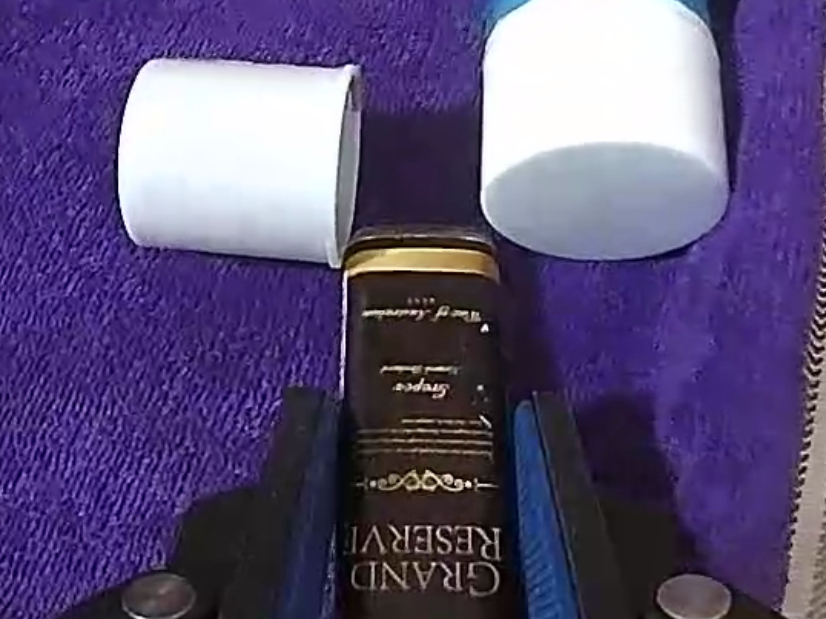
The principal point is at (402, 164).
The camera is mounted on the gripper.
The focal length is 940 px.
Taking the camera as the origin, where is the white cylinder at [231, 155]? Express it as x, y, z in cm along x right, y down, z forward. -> [-2.6, -0.3, 12.5]
